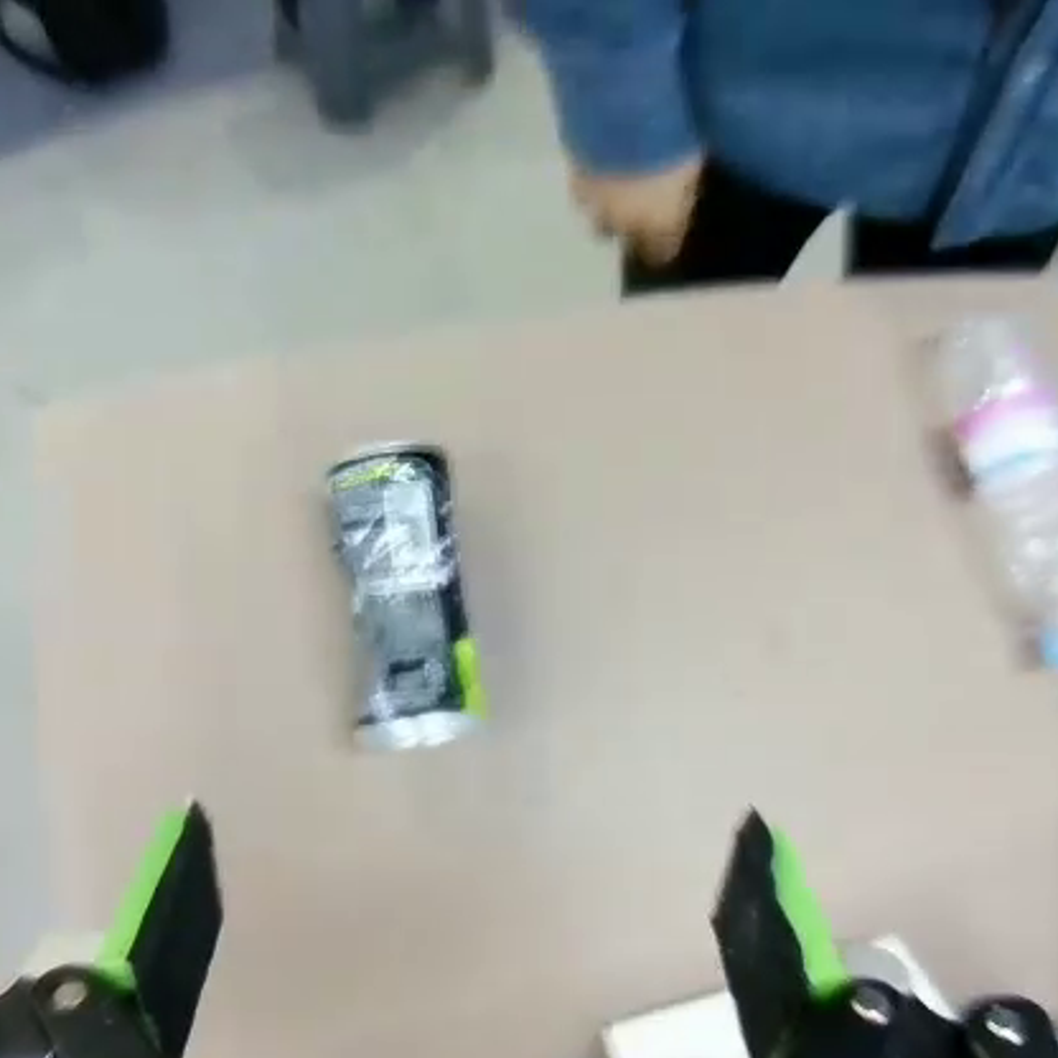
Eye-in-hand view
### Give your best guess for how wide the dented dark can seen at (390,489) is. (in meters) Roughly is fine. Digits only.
0.04

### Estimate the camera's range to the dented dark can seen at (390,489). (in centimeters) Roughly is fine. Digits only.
36

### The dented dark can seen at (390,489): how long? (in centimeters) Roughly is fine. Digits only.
12

